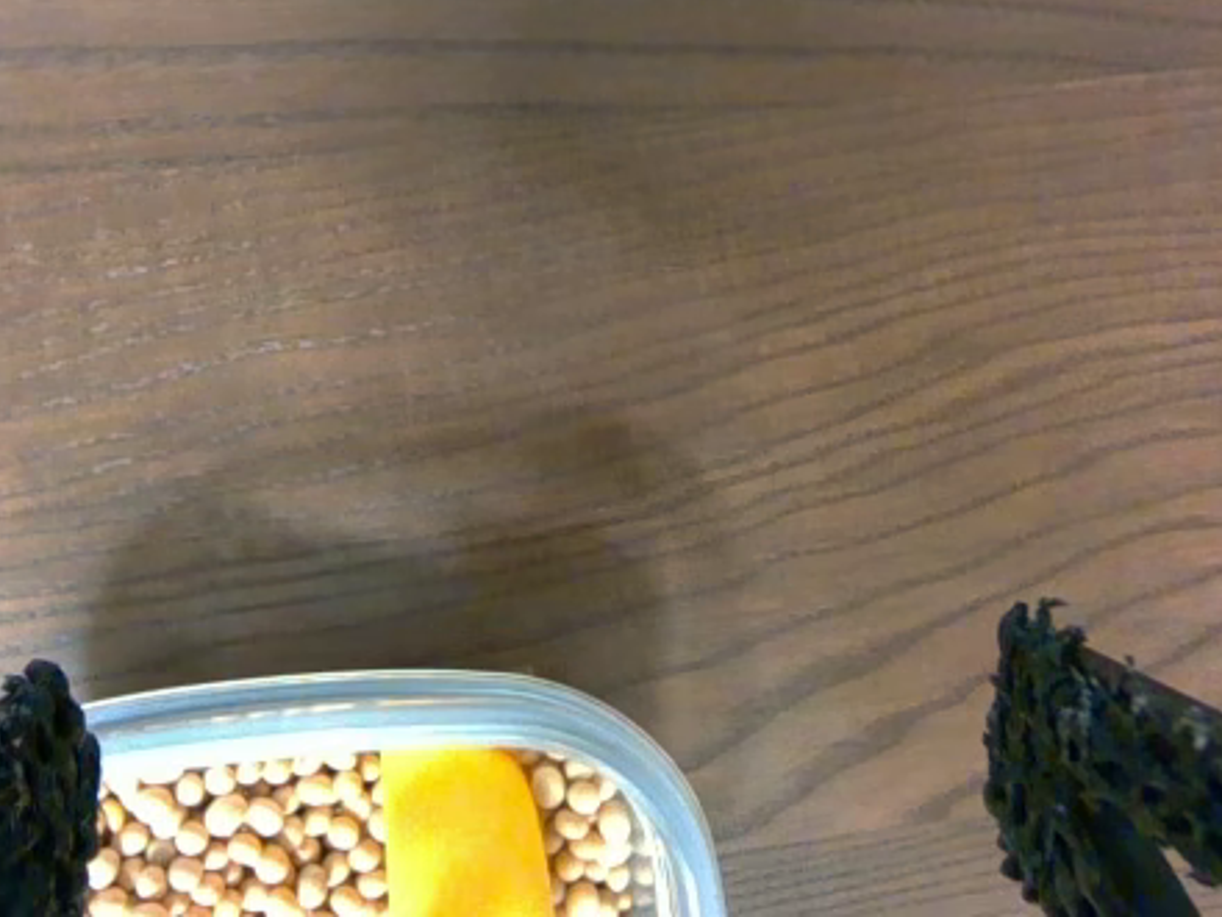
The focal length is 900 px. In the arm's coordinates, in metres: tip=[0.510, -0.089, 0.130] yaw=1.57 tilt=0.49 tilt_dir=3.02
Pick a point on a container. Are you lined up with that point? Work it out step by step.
Container: at (370, 709)
Where the gripper would land: (479, 577)
Offset right in the picture ≈ -0.021 m
Offset up in the picture ≈ -0.015 m
Picture right, in the arm's axes = (cos(yaw), sin(yaw)) = (cos(1.57), sin(1.57)) = (0.001, 1.000)
Picture up, in the arm's axes = (-sin(yaw), cos(yaw)) = (-1.000, 0.001)
Move = offset right × picture right + offset up × picture up = -0.021 × (0.001, 1.000) + (-0.015) × (-1.000, 0.001) = (0.015, -0.021) m
New position = tip + move = (0.510, -0.089) + (0.015, -0.021) = (0.525, -0.110) m
Distance to move = √(0.015² + (-0.021)²) = 0.026 m
Lined up (within 0.02 m)? 0.026 ≥ 0.02, so no
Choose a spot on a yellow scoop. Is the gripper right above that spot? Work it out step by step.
Yellow scoop: at (462, 821)
Where the gripper would land: (479, 577)
Offset right in the picture ≈ -0.004 m
Offset up in the picture ≈ -0.038 m
Picture right, in the arm's axes = (cos(yaw), sin(yaw)) = (cos(1.57), sin(1.57)) = (0.001, 1.000)
Picture up, in the arm's axes = (-sin(yaw), cos(yaw)) = (-1.000, 0.001)
Move = offset right × picture right + offset up × picture up = -0.004 × (0.001, 1.000) + (-0.038) × (-1.000, 0.001) = (0.038, -0.004) m
New position = tip + move = (0.510, -0.089) + (0.038, -0.004) = (0.548, -0.093) m
Distance to move = √(0.038² + (-0.004)²) = 0.038 m
Lined up (within 0.02 m)? 0.038 ≥ 0.02, so no
